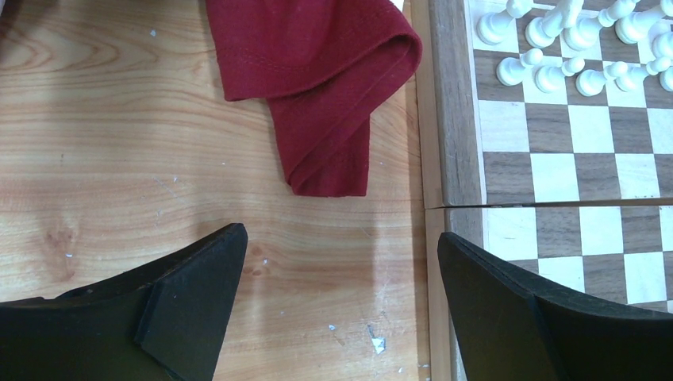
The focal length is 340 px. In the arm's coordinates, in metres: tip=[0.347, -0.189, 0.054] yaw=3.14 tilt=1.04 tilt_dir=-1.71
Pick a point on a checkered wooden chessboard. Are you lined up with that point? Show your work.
Checkered wooden chessboard: pixel (573, 147)
Spot straight below the gripper: (324, 238)
Offset right in the picture ≈ 0.142 m
Offset up in the picture ≈ 0.056 m
Picture right, in the arm's axes = (cos(yaw), sin(yaw)) = (cos(3.14), sin(3.14)) = (-1.000, 0.002)
Picture up, in the arm's axes = (-sin(yaw), cos(yaw)) = (-0.002, -1.000)
Move = offset right × picture right + offset up × picture up = 0.142 × (-1.000, 0.002) + 0.056 × (-0.002, -1.000) = (-0.142, -0.056) m
New position = tip + move = (0.347, -0.189) + (-0.142, -0.056) = (0.205, -0.245) m
Length of the move = √((-0.142)² + (-0.056)²) = 0.153 m
Lined up (within 0.02 m)? 0.153 ≥ 0.02, so no
